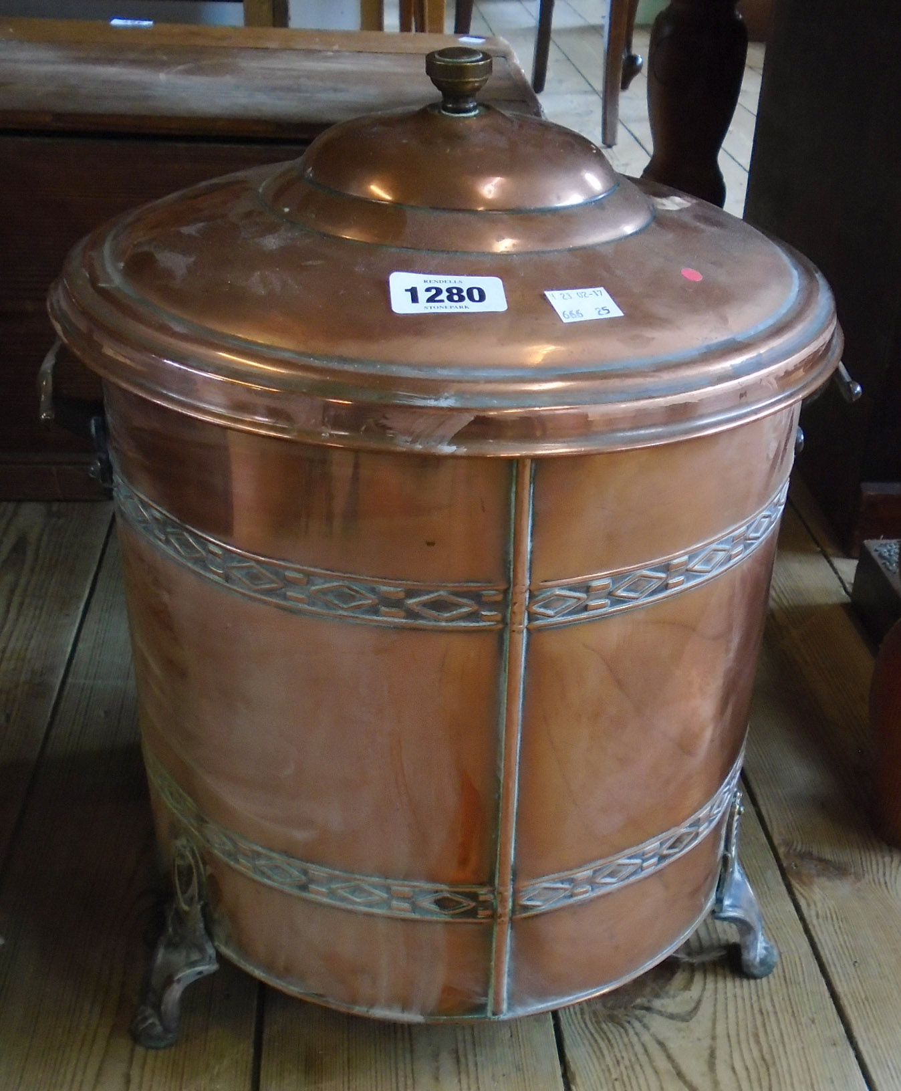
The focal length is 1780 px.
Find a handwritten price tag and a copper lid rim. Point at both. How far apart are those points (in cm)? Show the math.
Handwritten price tag: at (583, 305), depth ≈ 79.2 cm
Copper lid rim: at (459, 421), depth ≈ 74.5 cm
Difference across the image ≈ 7.8 cm
Depth difference = 79.2 − 74.5 = 4.7 cm
Total distance = √(difference across the image² + depth difference²) = √(7.8² + 4.7²) = 9.1 cm
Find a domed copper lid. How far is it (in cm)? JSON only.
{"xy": [448, 293], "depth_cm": 79.0}
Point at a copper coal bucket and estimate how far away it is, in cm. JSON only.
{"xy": [447, 551], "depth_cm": 79.4}
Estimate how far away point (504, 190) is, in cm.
83.5
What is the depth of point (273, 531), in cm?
80.8
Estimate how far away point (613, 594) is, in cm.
82.2
